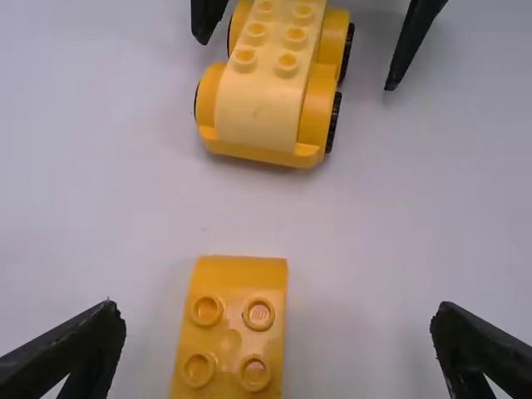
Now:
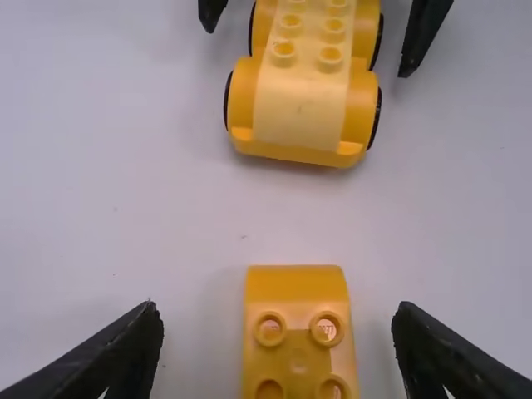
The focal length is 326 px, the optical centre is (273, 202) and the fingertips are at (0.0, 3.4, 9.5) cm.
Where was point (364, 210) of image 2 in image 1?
[324, 209]
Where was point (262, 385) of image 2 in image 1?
[192, 359]
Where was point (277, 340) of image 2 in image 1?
[211, 321]
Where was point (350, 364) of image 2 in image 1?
[278, 347]
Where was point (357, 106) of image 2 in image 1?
[313, 110]
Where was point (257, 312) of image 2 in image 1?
[196, 295]
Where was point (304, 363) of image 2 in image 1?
[235, 342]
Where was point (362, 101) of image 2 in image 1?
[318, 106]
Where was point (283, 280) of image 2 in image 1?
[227, 268]
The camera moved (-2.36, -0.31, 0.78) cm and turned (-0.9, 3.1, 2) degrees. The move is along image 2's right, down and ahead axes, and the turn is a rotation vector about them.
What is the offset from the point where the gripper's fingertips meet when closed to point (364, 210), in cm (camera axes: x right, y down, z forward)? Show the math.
Match in image 1: (324, 209)
Lens distortion: small
With the camera's turn undone = (324, 209) rotated by (0.9, -3.1, -2) degrees = (306, 202)
Parallax in x = 306 - 364 = -58 px
Pixels from centre = 306 - 273 = 33 px
Depth = (focal length · move right - pixels from centre · move ahead) / parallax = (326 · (-2.36) - 33 · 0.78) / (-58) = (-769.36 - 25.74) / (-58) = -795.1 / (-58) = 13.7 cm
Right of the camera = (x - centre x) · depth / focal length = (364 - 273) · 13.7 / 326 = 3.8 cm
Down from the camera = (y - centre y) · depth / focal length = (210 - 202) · 13.7 / 326 = 0.3 cm
Offset = (right, down, depth) - fingertips = (3.8, 0.3, 13.7) - (0.0, 3.4, 9.5) = (3.8, -3.1, 4.2) cm
Between the fingers? no
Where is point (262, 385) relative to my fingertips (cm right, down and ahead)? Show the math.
Match in image 1: (192, 359)
Lens distortion: small
With the camera's turn undone = (192, 359) rotated by (0.9, -3.1, -2) degrees = (179, 358)
Parallax in x = 179 - 262 = -83 px
Pixels from centre = 179 - 273 = -94 px
Depth = (focal length · move right - pixels from centre · move ahead) / parallax = (326 · (-2.36) - (-94) · 0.78) / (-83) = (-769.36 - (-73.32)) / (-83) = -696.04 / (-83) = 8.4 cm
Right of the camera = (x - centre x) · depth / focal length = (262 - 273) · 8.4 / 326 = -0.3 cm
Down from the camera = (y - centre y) · depth / focal length = (385 - 202) · 8.4 / 326 = 4.7 cm
Offset = (right, down, depth) - fingertips = (-0.3, 4.7, 8.4) - (0.0, 3.4, 9.5) = (-0.3, 1.3, -1.1) cm
Between the fingers? yes
